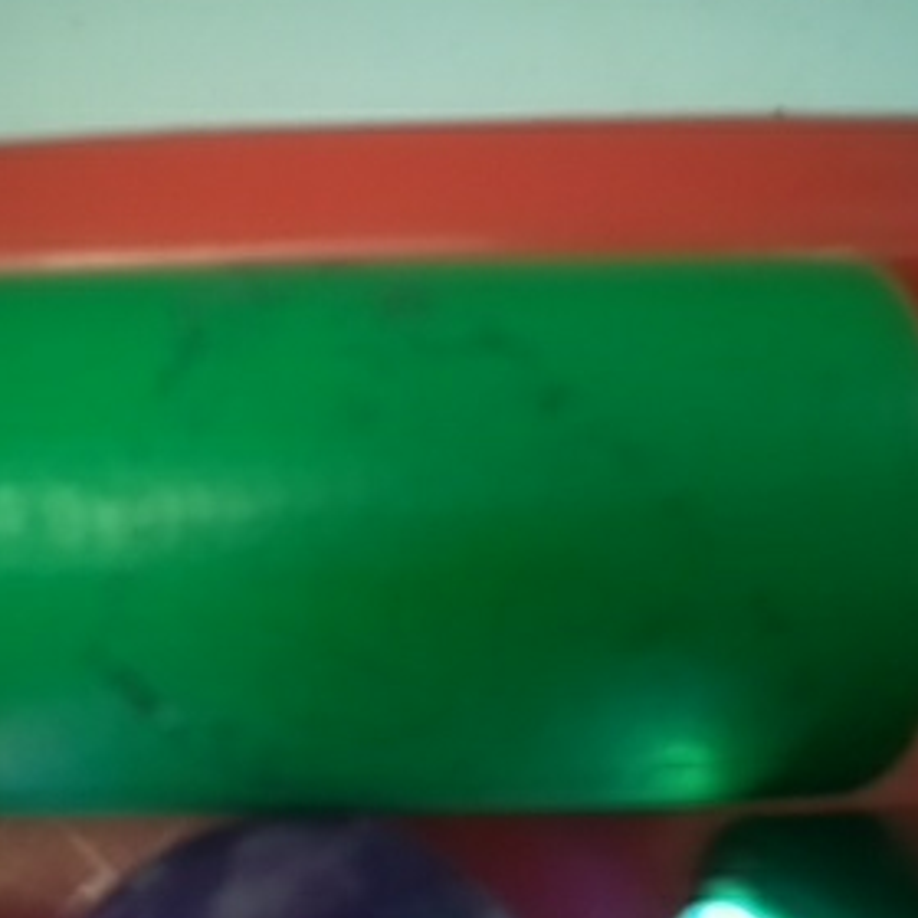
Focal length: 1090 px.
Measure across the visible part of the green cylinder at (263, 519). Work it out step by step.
True size ~ 2.5 cm
Opposite edges: (262, 269), (266, 807)
Apparent size = sqrt((266 - 262)**2 + (807 - 269)**2) = 538 px
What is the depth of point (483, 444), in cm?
4.5
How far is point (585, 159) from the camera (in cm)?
6.2
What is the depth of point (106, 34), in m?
0.096
